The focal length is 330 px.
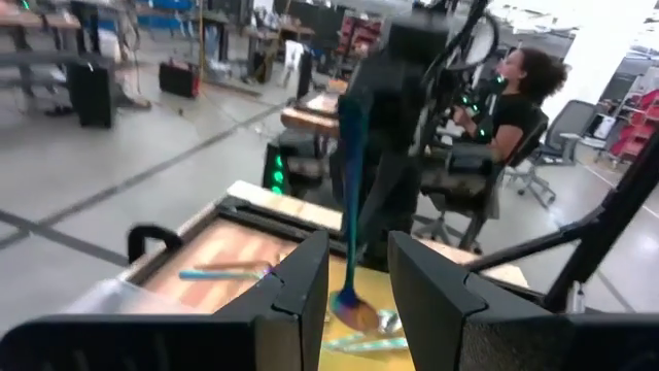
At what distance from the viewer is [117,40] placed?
13.850ft

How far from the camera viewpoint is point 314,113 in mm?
1810

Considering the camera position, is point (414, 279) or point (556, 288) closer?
point (414, 279)

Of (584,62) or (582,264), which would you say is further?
(584,62)

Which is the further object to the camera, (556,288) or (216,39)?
(216,39)

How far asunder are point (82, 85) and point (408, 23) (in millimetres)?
3527

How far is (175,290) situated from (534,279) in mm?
2525

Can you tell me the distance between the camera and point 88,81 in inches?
113.94

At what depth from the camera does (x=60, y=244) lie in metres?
1.72

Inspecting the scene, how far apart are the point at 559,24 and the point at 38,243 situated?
19.046 ft

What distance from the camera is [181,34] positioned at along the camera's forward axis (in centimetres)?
518.0

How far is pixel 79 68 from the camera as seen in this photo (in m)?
2.83

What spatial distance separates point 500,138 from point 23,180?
289.4cm

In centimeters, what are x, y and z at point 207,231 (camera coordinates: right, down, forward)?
(-26.1, 9.1, 70.0)

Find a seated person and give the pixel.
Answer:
(515, 94)

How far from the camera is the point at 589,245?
59.2cm

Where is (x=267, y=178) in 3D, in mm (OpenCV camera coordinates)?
(-456, -66, 2367)

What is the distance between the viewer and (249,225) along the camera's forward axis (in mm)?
746
